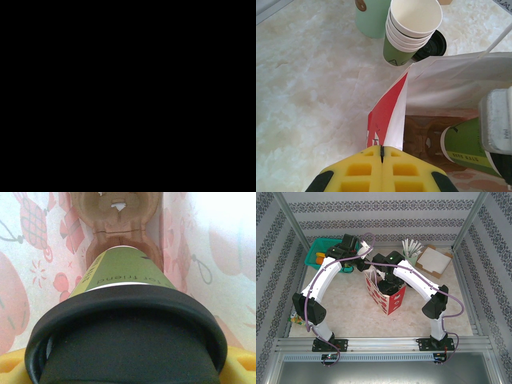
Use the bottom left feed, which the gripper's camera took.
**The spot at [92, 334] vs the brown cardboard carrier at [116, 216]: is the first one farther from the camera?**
no

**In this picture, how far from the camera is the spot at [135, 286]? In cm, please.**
6.8

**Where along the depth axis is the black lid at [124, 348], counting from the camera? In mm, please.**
60

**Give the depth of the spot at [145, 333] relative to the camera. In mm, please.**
64

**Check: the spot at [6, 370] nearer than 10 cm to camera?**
yes

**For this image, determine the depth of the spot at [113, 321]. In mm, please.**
67

